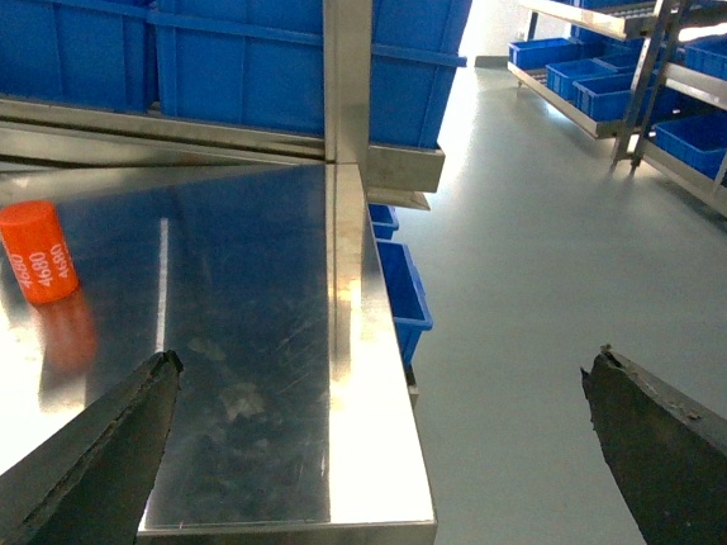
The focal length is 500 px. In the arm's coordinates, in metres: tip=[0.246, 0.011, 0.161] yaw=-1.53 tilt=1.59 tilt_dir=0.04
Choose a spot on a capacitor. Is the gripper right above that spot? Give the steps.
Capacitor: pixel (38, 252)
Where the gripper would land: below the picture
Gap right in the picture ≈ -0.273 m
Gap up in the picture ≈ 0.303 m
Picture right, in the arm's axes = (cos(yaw), sin(yaw)) = (cos(-1.53), sin(-1.53)) = (0.041, -0.999)
Picture up, in the arm's axes = (-sin(yaw), cos(yaw)) = (0.999, 0.041)
Move = gap right × picture right + gap up × picture up = -0.273 × (0.041, -0.999) + 0.303 × (0.999, 0.041) = (0.292, 0.285) m
New position = tip + move = (0.246, 0.011) + (0.292, 0.285) = (0.538, 0.296) m
Length of the move = √(0.292² + 0.285²) = 0.408 m
Lined up (within 0.02 m)? 0.408 ≥ 0.02, so no
